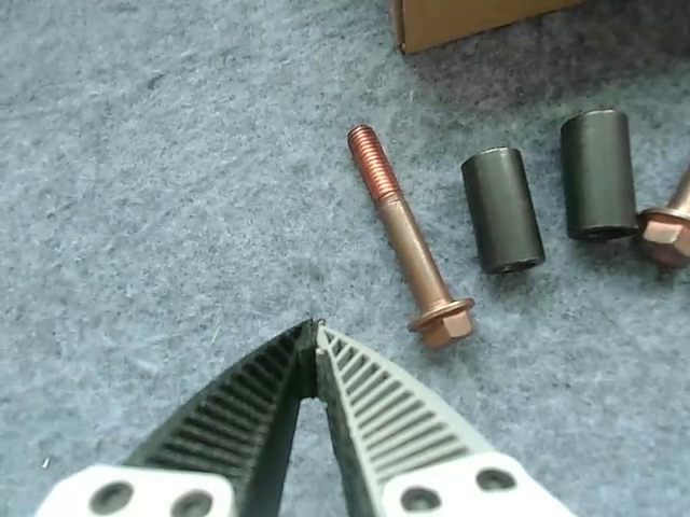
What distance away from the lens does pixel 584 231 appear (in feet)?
0.45

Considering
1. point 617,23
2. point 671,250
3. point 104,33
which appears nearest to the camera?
point 671,250

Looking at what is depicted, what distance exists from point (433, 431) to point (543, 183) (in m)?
0.10

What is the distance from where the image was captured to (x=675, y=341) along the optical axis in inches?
5.41

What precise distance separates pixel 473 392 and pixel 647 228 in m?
0.07

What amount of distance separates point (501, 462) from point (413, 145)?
10.8cm

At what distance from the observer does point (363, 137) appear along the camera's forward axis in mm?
157

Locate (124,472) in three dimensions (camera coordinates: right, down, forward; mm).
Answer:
(-34, 33, 75)

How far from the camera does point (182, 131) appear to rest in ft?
0.58

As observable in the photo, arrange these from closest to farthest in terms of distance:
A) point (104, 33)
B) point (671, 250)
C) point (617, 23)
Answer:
point (671, 250) → point (617, 23) → point (104, 33)

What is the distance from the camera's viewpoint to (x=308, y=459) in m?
0.15

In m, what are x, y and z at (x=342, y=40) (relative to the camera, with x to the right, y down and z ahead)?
(-0.001, -0.077, 0.172)

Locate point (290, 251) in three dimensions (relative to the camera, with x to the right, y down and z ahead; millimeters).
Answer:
(-18, -2, 162)

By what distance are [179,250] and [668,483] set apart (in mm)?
163

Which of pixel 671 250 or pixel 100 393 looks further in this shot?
pixel 100 393

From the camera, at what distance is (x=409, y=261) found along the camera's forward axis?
0.14m

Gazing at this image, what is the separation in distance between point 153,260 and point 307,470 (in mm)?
87

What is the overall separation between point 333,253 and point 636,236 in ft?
0.29

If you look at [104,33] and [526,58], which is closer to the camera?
[526,58]

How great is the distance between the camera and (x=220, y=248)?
16.6 cm

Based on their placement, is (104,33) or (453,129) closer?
(453,129)

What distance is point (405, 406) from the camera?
0.313 feet

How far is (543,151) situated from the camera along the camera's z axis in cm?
15.3
